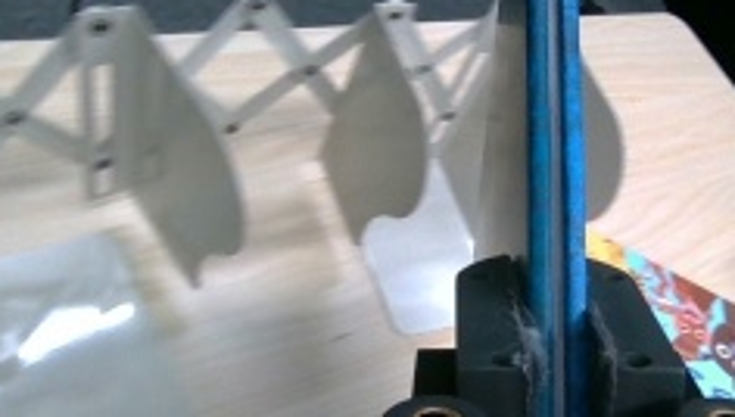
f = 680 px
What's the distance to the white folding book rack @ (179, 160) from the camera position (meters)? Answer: 0.339 meters
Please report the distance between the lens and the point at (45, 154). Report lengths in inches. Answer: 17.4 inches
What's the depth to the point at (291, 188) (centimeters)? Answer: 48.3 centimeters
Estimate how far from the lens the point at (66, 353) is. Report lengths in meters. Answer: 0.377 meters
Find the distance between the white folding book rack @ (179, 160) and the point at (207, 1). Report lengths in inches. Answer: 50.5 inches
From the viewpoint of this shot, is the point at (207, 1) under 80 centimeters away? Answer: nope
